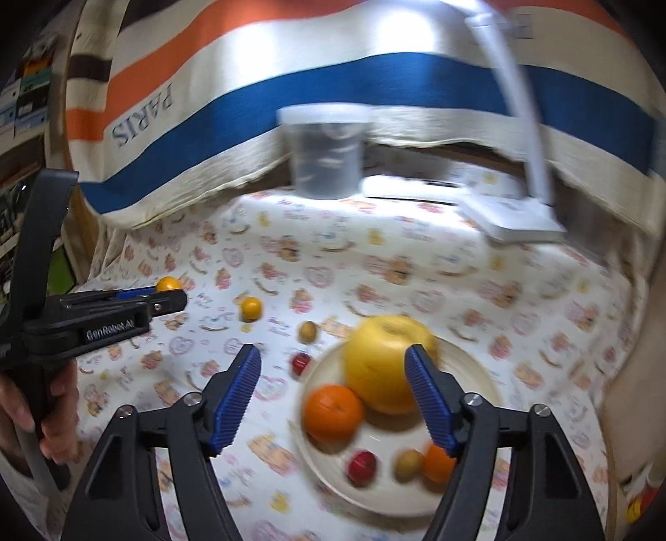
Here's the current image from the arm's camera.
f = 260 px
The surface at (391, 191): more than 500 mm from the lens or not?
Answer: nope
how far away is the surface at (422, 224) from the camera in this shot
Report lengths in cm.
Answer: It's roughly 23.8 cm from the lens.
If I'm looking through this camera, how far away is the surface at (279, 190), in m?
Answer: 0.307 m or so.
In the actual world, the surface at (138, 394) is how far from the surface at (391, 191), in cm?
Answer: Around 37.2 cm.
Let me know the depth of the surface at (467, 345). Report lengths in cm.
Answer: That's 27.7 cm.
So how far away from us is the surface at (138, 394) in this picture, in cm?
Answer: Depth: 20.3 cm.
